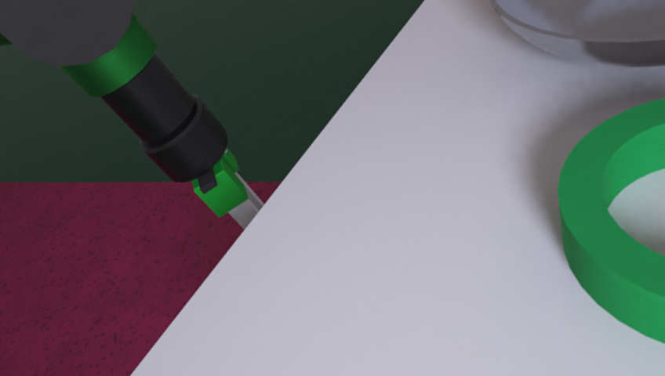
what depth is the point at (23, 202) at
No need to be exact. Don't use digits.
fifty inches
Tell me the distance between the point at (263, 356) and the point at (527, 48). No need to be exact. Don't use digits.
nine inches
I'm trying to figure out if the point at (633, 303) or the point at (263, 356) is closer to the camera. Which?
the point at (633, 303)
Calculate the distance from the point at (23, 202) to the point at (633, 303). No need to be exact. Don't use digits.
fifty-two inches
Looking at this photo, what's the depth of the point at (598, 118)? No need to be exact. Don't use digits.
eleven inches
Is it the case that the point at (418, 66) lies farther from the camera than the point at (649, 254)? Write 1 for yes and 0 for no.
1
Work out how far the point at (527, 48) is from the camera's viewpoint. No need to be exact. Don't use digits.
thirteen inches
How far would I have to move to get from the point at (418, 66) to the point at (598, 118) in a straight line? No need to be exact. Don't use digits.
five inches
